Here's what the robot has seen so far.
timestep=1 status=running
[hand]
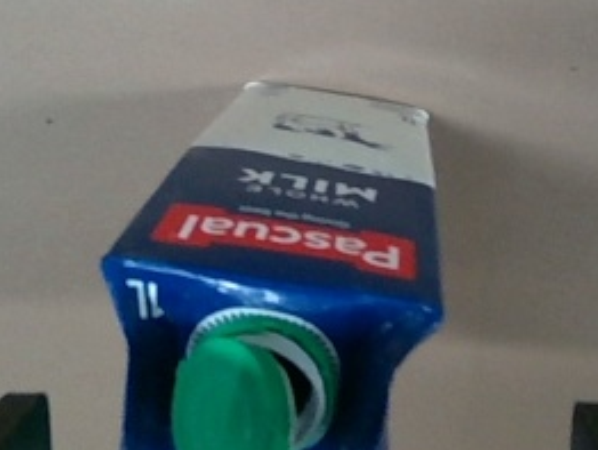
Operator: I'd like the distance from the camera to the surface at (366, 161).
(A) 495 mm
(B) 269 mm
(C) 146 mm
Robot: (B) 269 mm
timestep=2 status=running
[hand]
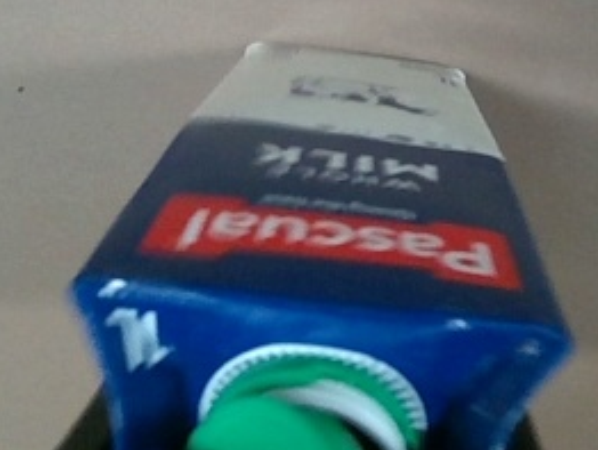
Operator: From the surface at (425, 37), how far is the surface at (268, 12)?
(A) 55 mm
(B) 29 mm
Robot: (A) 55 mm
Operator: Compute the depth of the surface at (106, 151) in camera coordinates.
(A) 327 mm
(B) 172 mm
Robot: (A) 327 mm
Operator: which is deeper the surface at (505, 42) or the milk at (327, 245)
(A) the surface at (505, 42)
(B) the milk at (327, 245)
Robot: (A) the surface at (505, 42)
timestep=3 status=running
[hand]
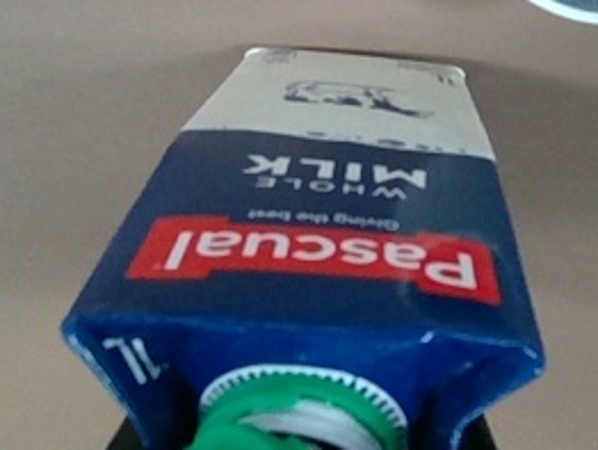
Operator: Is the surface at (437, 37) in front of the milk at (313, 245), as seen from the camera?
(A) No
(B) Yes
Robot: (A) No
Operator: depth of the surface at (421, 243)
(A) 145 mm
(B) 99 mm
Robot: (A) 145 mm
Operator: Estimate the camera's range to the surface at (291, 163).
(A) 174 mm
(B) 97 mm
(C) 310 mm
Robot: (A) 174 mm
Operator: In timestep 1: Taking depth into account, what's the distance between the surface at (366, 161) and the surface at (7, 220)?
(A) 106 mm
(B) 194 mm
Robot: (B) 194 mm
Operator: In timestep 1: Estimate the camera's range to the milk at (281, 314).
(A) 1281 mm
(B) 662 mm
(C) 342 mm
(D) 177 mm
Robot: (D) 177 mm
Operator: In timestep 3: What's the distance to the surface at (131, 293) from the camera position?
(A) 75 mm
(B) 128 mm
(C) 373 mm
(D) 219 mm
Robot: (B) 128 mm
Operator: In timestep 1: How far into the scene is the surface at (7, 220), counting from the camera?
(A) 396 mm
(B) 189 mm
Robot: (A) 396 mm
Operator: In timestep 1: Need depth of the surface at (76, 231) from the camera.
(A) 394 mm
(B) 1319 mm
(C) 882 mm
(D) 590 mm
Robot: (A) 394 mm
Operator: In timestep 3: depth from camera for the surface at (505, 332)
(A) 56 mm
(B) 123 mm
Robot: (B) 123 mm
